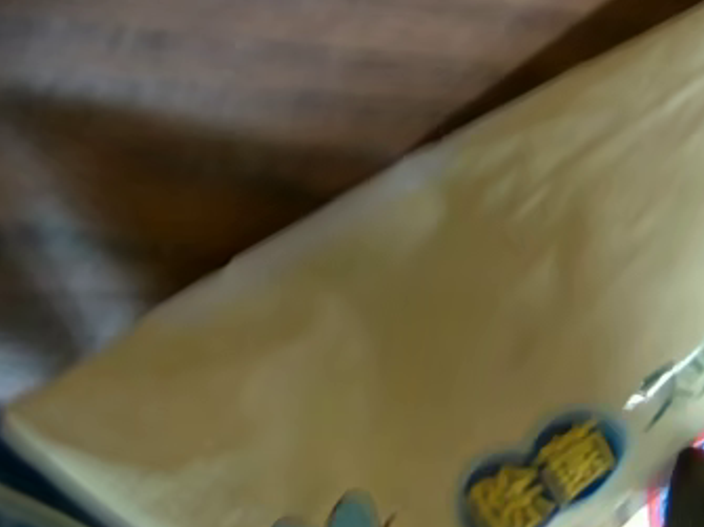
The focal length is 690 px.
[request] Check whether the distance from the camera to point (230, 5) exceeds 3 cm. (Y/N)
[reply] Y
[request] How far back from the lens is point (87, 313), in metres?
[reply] 0.10 m or so.
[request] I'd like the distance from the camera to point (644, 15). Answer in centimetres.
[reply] I'd estimate 10 cm.
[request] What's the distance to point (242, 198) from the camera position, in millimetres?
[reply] 94 mm from the camera.
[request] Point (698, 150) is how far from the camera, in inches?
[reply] The depth is 4 in.
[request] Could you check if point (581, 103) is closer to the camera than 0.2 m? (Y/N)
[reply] Y
